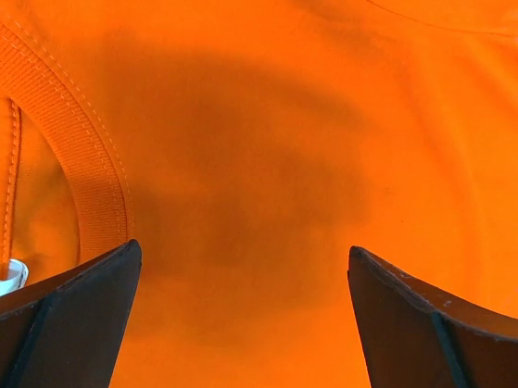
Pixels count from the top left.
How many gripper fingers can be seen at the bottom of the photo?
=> Two gripper fingers can be seen.
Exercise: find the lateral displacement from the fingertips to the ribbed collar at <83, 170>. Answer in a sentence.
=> Compared with the fingertips, the ribbed collar at <83, 170> sits off to the side by 67 millimetres to the left.
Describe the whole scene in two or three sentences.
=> Bright orange fabric that looks like a shirt fills nearly all of the view, with a stitched, ribbed neckline curving along the left side. The dark fingers of an open gripper reach in from the bottom corners, and a soft shadow falls across the middle of the cloth. A small bit of something white shows at the left edge.
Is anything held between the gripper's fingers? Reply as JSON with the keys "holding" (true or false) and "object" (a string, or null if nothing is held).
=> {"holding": false, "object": null}
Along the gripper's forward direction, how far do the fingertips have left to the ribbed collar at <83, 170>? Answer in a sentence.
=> Counting only the direction the gripper points, the ribbed collar at <83, 170> is ahead of the jaw tips by 27 millimetres.
